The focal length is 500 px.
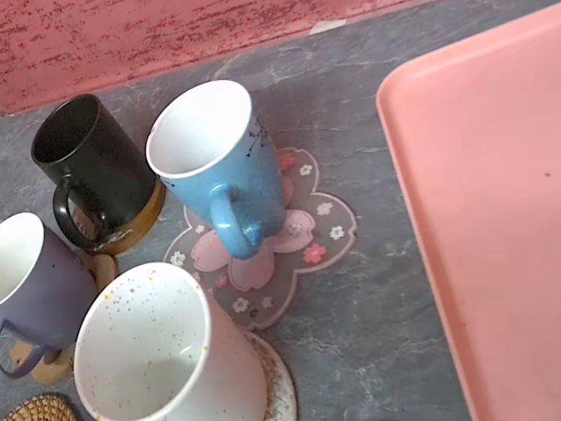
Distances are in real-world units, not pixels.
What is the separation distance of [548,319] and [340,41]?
11.38 inches

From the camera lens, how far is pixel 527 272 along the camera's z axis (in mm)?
342

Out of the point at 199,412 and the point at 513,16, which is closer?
the point at 199,412

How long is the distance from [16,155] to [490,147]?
21.74 inches

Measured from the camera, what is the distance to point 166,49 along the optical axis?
61.8 cm

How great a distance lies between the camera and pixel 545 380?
0.311 m

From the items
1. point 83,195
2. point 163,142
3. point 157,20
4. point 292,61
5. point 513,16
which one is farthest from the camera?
point 157,20

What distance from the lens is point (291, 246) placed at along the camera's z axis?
402 mm

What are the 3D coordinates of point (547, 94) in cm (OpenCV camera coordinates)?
(16.4, -7.4, 40.3)

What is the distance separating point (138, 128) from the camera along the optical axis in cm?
56.7

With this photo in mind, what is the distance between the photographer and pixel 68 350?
415mm

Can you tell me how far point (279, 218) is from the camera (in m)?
0.403

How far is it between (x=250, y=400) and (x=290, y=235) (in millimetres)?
136

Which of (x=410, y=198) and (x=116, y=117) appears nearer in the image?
(x=410, y=198)

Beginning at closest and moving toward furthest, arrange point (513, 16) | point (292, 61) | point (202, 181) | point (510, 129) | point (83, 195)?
point (202, 181)
point (510, 129)
point (83, 195)
point (513, 16)
point (292, 61)

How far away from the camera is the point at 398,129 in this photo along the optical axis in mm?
428

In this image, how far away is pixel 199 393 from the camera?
26.0 cm

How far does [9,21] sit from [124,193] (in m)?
0.356

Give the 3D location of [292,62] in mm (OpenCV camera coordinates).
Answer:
(8, -139, 527)

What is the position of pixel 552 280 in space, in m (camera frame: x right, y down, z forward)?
(0.135, 0.033, 0.337)

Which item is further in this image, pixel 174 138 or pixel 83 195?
pixel 83 195

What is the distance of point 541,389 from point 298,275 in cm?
14.0

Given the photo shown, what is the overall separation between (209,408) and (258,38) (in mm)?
428
